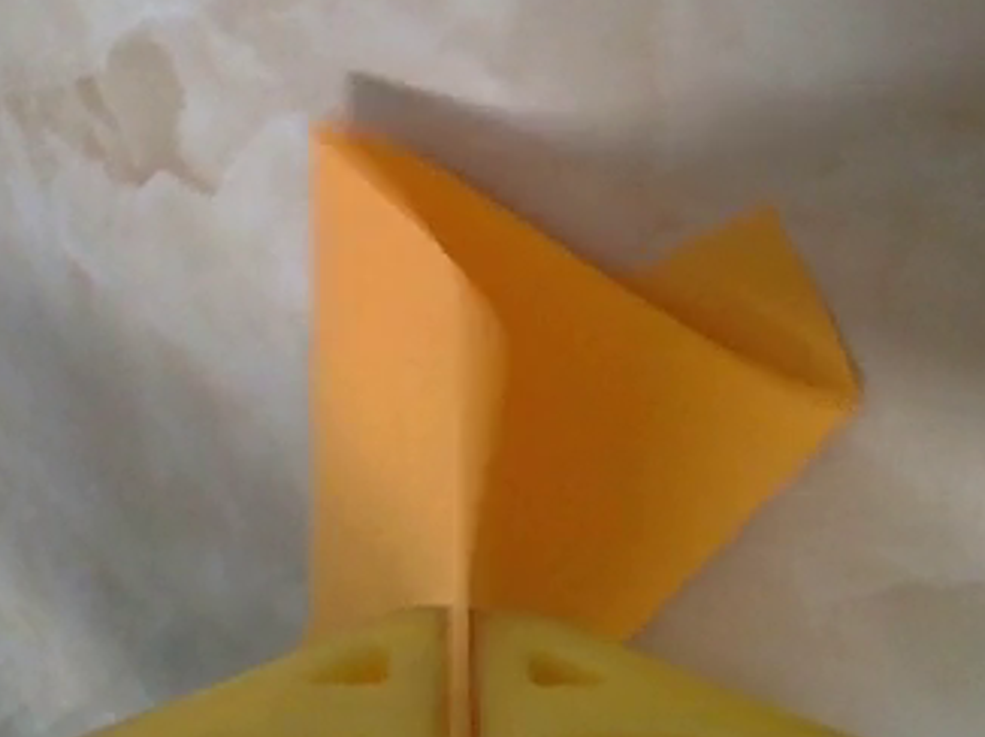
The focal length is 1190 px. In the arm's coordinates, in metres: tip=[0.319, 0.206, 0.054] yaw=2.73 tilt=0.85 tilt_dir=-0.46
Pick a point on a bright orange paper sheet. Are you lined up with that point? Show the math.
Bright orange paper sheet: at (545, 433)
Spot straight below the gripper: (759, 470)
Offset right in the image ≈ -0.018 m
Offset up in the image ≈ 0.000 m
Image right, in the arm's axes = (cos(yaw), sin(yaw)) = (cos(2.73), sin(2.73)) = (-0.916, 0.400)
Image up, in the arm's axes = (-sin(yaw), cos(yaw)) = (-0.400, -0.916)
Move = offset right × image right + offset up × image up = -0.018 × (-0.916, 0.400) + 0.000 × (-0.400, -0.916) = (0.016, -0.007) m
Target = tip + move = (0.319, 0.206) + (0.016, -0.007) = (0.335, 0.199) m
Distance to move = √(0.016² + (-0.007)²) = 0.017 m
Lined up (within 0.02 m)? 0.017 < 0.02, so yes
